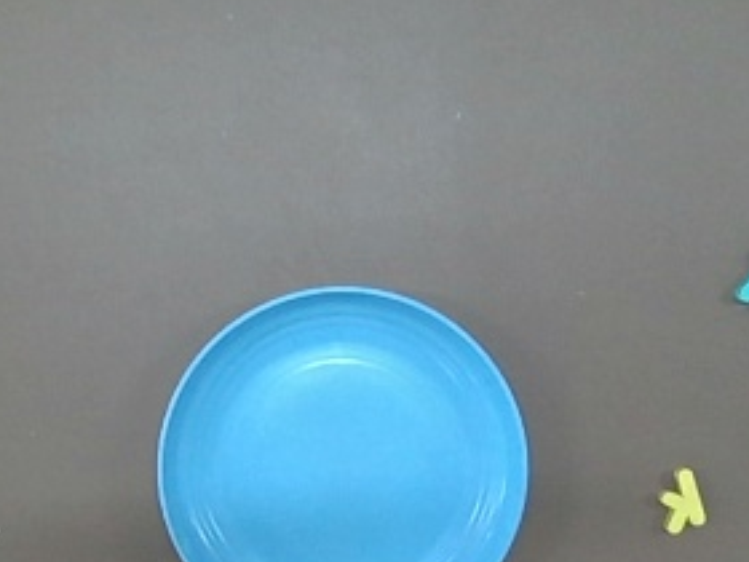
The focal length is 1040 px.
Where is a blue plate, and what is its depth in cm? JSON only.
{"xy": [343, 469], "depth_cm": 57.1}
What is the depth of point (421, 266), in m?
0.563
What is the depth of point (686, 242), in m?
0.559
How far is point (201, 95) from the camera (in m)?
0.552
